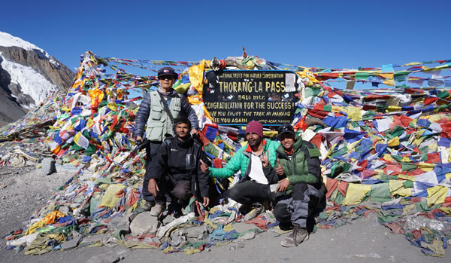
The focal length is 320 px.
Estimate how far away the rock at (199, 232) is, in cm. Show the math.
Edges: (186, 233), (212, 229)
True size ≈ 34.6 cm
Apparent size = √((212 - 186)² + (233 - 229)²) = 26 px
Distance from the camera = focal length · true size / apparent size = 320 · 34.6 / 26 = 425.8 cm
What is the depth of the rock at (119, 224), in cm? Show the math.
Edges: (108, 223), (129, 223)
True size ≈ 31.0 cm
Apparent size = 129 - 108 = 21 px
Distance from the camera = focal length · true size / apparent size = 320 · 31.0 / 21 = 472.4 cm
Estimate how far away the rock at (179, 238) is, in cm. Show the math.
Edges: (178, 228), (178, 246)
True size ≈ 23.3 cm
Apparent size = 246 - 228 = 18 px
Distance from the camera = focal length · true size / apparent size = 320 · 23.3 / 18 = 414.2 cm
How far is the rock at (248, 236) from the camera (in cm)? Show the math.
Edges: (238, 239), (256, 233)
True size ≈ 23.9 cm
Apparent size = √((256 - 238)² + (239 - 233)²) = 19 px
Distance from the camera = focal length · true size / apparent size = 320 · 23.9 / 19 = 402.5 cm
